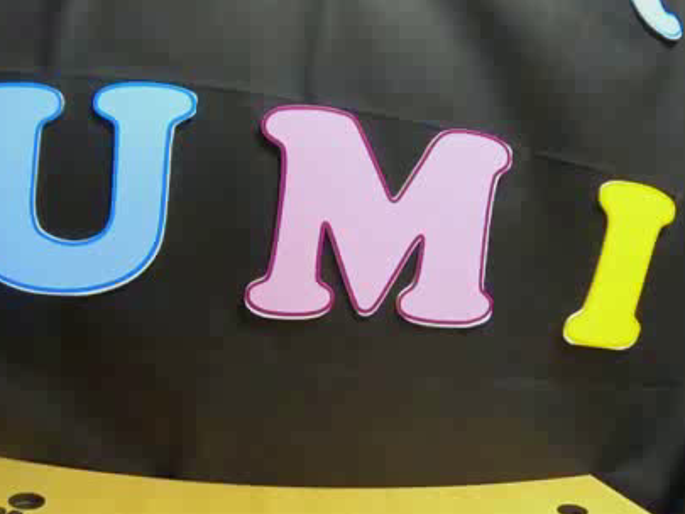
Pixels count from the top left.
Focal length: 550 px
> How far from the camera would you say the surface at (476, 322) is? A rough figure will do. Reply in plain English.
Somewhere near 0.76 m.
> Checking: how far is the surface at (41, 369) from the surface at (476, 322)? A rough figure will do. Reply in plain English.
They're about 0.62 m apart.
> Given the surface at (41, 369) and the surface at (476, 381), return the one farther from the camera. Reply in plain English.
Looks like the surface at (476, 381).
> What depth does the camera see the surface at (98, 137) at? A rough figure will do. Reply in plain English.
0.62 m.
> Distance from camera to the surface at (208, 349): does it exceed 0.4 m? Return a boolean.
true
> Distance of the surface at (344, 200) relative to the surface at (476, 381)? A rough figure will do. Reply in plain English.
Roughly 0.37 m.
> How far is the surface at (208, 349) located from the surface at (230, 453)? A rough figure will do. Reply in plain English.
Somewhere around 0.19 m.
